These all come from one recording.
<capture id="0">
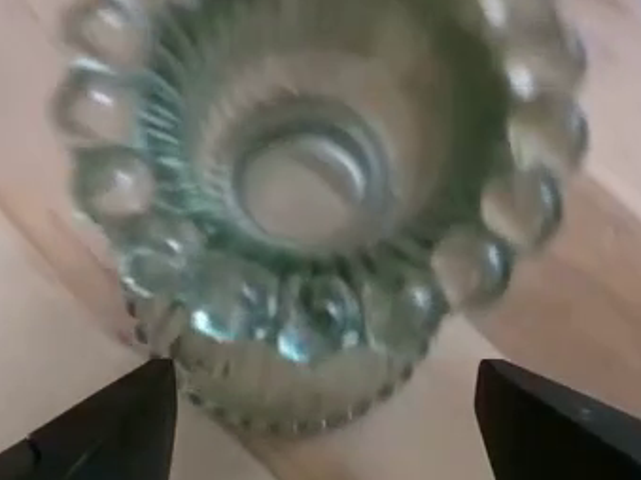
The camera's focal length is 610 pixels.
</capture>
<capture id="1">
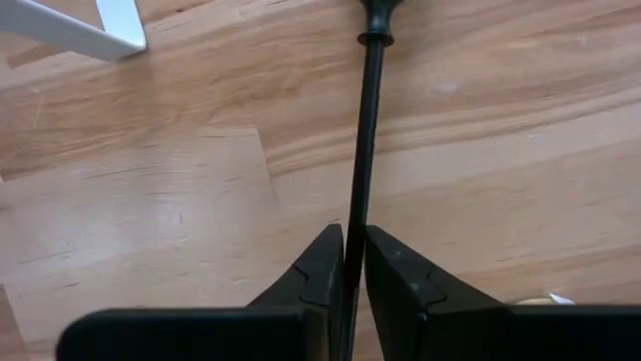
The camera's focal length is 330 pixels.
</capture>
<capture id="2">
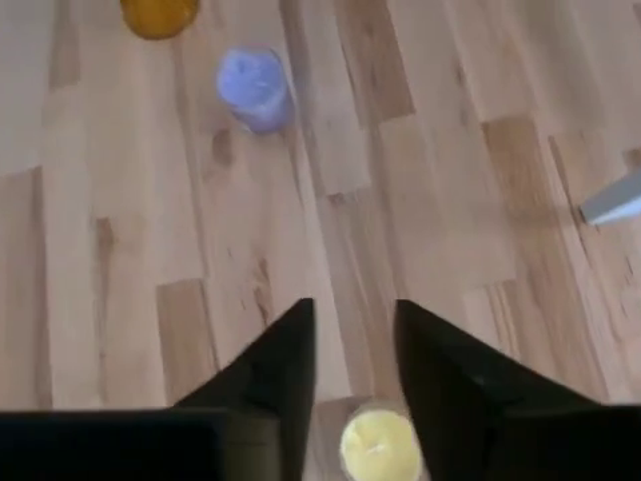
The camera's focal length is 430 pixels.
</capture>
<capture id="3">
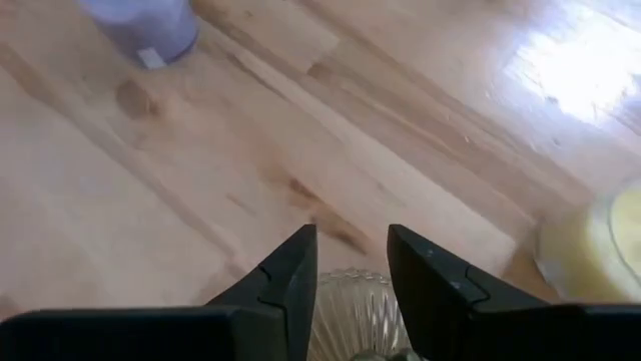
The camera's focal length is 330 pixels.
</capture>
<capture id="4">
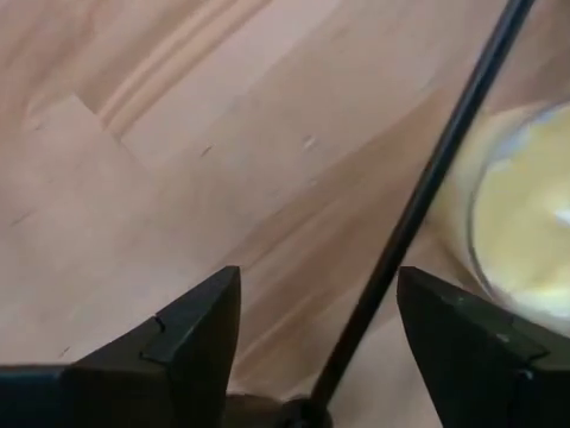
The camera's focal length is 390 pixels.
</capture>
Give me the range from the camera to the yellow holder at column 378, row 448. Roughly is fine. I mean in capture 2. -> 26 cm
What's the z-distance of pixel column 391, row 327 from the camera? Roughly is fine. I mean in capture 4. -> 13 cm
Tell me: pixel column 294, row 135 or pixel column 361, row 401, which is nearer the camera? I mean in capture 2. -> Pixel column 361, row 401
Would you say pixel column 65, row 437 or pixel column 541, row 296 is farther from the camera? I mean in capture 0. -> Pixel column 541, row 296
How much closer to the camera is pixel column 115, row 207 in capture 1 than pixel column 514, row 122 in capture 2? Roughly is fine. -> 18 cm
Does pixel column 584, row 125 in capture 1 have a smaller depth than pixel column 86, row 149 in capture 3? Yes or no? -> Yes
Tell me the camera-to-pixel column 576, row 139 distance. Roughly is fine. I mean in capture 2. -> 32 cm
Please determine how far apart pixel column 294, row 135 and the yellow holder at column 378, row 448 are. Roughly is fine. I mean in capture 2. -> 23 cm
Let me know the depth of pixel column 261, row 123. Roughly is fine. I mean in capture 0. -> 14 cm
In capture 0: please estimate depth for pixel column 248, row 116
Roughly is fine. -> 14 cm
